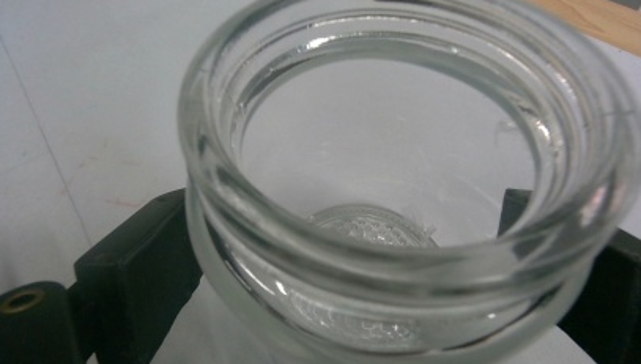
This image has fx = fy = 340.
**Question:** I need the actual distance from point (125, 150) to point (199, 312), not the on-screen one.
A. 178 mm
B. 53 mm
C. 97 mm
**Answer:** C

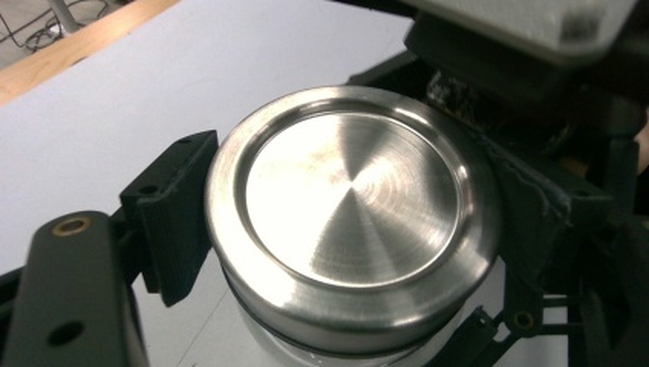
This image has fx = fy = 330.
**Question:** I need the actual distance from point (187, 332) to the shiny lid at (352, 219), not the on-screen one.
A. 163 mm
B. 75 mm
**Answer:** A

